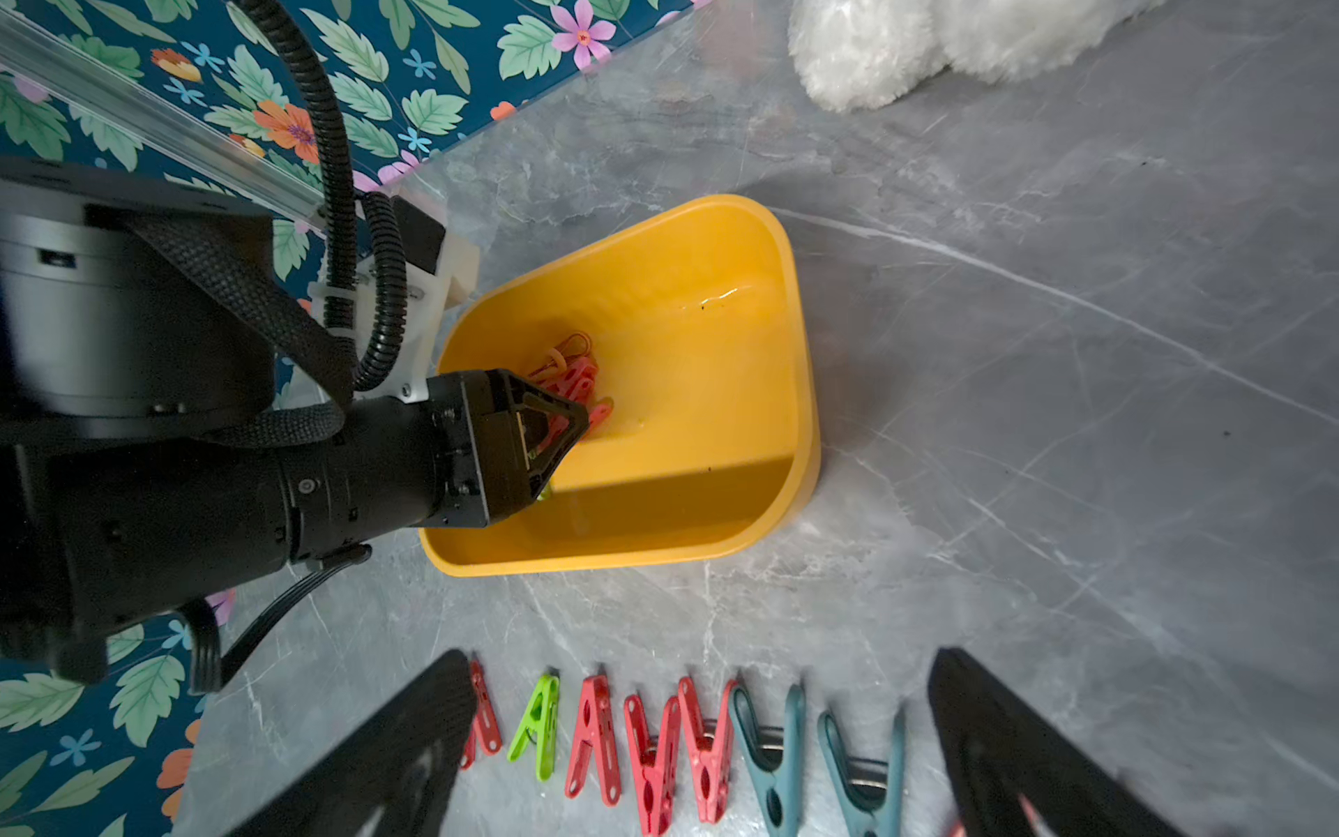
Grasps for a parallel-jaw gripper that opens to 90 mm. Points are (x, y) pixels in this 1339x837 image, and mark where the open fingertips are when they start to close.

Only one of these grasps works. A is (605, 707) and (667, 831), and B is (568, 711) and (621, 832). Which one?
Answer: B

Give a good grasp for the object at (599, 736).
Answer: [[573, 716], [621, 710]]

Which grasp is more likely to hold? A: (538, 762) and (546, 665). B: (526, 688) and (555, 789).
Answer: B

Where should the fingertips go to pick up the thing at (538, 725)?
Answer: [[515, 709], [569, 731]]

